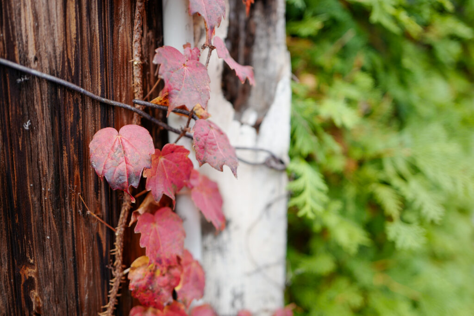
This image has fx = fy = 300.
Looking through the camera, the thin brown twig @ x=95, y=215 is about 0.318 m away.
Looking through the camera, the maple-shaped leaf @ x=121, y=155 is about 0.277 m away.
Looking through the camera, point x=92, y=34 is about 0.304 m away.
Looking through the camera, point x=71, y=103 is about 0.304 m away.
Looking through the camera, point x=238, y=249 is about 0.439 m away.
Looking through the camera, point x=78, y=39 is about 0.300 m away.
